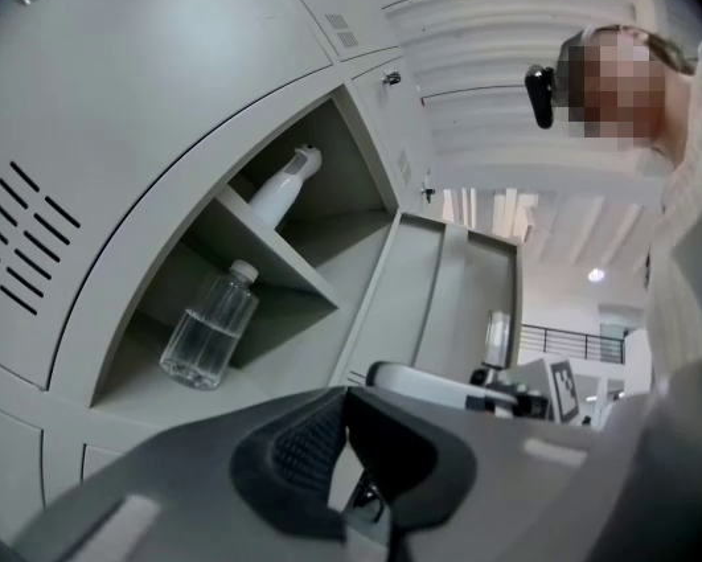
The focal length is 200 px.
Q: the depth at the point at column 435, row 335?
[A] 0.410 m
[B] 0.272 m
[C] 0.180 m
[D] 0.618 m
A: [B] 0.272 m
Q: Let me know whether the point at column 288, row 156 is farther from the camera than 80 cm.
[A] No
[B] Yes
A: [A] No
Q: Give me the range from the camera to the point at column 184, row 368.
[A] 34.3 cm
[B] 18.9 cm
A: [B] 18.9 cm
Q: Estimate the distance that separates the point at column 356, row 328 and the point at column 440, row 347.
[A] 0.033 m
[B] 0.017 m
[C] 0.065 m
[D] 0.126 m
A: [D] 0.126 m
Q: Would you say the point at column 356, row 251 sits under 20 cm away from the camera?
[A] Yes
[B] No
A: [B] No
